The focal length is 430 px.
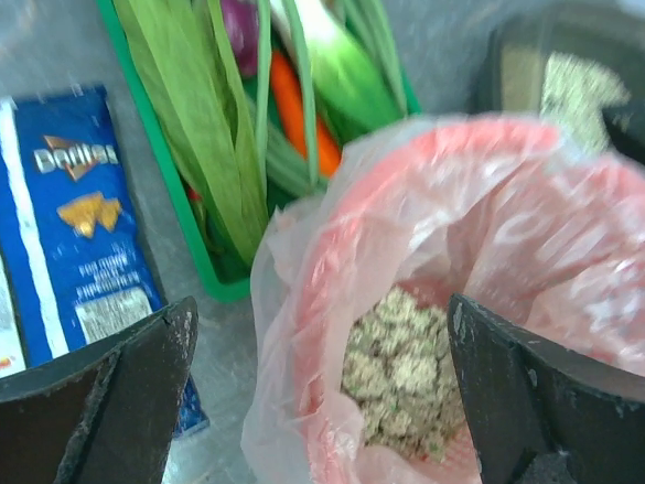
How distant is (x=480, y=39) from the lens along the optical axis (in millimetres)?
548

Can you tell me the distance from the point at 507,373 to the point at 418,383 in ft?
1.021

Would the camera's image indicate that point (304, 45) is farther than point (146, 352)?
Yes

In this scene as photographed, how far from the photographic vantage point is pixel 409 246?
0.231 meters

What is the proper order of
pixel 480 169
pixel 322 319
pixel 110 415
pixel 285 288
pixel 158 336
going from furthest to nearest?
pixel 285 288 → pixel 480 169 → pixel 322 319 → pixel 158 336 → pixel 110 415

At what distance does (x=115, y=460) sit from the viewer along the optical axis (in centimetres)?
9.0

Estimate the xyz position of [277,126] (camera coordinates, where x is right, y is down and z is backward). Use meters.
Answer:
(-0.045, -0.116, -0.438)

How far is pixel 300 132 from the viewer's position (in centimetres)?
40.7

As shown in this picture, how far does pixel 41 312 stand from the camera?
31.9 centimetres

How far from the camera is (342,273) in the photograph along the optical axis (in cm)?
19.0

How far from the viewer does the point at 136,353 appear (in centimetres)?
10.1

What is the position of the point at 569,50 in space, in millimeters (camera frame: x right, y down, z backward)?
(307, -238, -533)

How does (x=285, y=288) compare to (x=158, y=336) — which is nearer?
(x=158, y=336)

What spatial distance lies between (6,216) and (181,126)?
5.95 inches

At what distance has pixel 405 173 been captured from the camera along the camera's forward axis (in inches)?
8.04

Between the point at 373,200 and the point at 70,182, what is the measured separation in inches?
10.54

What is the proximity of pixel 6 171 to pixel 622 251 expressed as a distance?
44.6 cm

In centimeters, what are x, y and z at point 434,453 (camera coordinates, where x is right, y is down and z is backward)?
(9.8, 18.4, -36.8)

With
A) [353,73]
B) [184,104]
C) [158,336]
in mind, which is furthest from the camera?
[353,73]

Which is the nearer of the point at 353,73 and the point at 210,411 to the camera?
the point at 210,411

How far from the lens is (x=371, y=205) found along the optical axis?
0.199m

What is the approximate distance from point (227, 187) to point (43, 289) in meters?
0.157

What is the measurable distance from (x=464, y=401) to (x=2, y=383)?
116 mm
